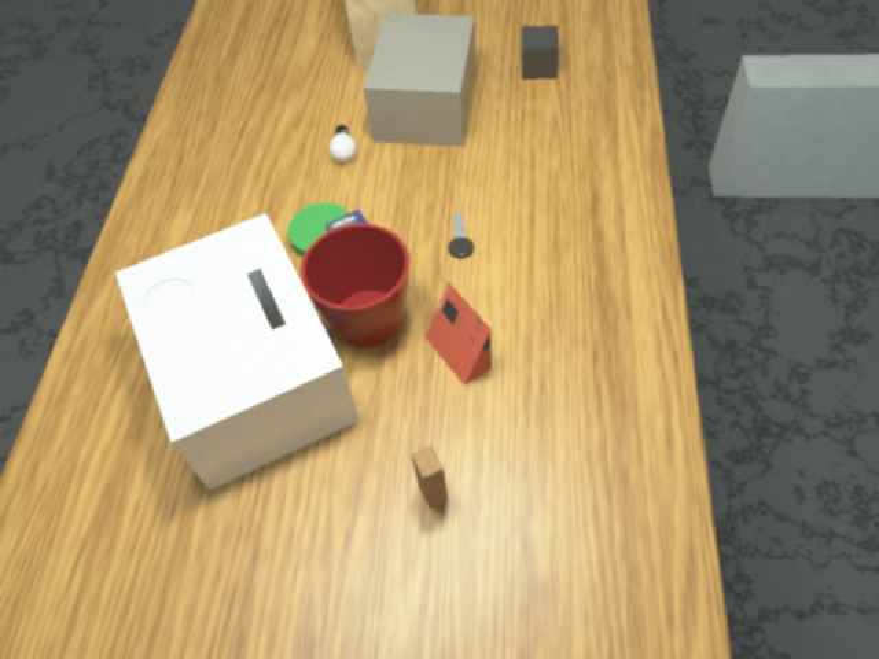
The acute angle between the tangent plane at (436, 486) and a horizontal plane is 90 degrees.
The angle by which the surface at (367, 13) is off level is 90 degrees.
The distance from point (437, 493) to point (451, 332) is 5 in.
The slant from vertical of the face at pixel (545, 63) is 0 degrees.
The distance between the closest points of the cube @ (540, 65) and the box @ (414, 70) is 2 in.
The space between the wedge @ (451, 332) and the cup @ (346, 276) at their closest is 1 in.
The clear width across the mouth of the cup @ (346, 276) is 3 in.
